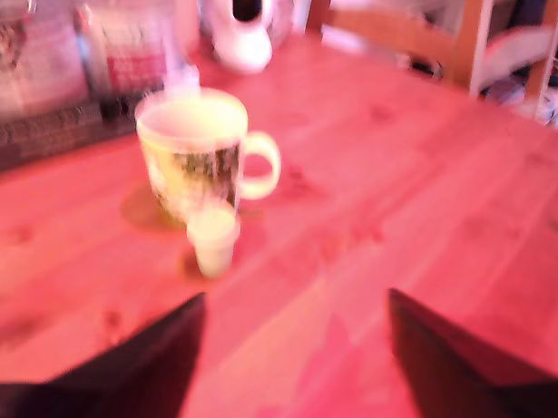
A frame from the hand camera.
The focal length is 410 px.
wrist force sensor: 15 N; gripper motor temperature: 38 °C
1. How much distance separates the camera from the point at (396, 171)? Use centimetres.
In this image, the depth of the point at (396, 171) is roughly 42.5 centimetres.
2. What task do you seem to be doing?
It isn't certain, but I may be about to reach for the mug or the small pale object in front of it.
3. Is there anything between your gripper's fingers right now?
No, the gripper is open and isn't holding anything.
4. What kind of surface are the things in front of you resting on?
A reddish wooden table
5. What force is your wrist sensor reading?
15 N
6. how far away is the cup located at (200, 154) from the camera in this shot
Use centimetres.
The distance between the lens and the cup located at (200, 154) is 28.6 centimetres.
